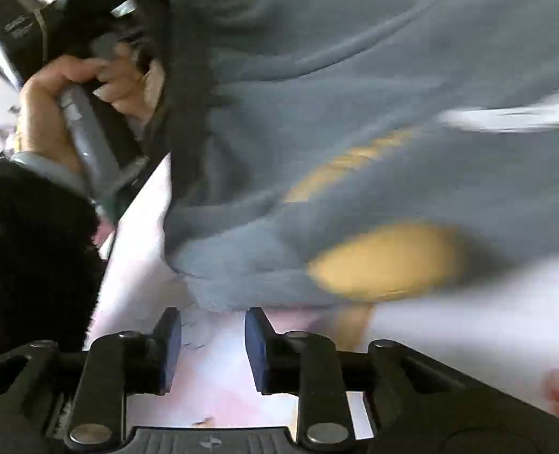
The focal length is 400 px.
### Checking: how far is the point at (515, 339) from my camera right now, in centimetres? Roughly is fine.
11 centimetres

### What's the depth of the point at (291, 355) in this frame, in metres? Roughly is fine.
0.09 metres

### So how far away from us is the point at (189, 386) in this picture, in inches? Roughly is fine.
7 inches

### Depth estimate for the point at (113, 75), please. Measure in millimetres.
236 millimetres

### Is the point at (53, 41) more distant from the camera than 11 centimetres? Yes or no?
Yes

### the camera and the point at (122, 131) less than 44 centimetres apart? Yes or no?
Yes

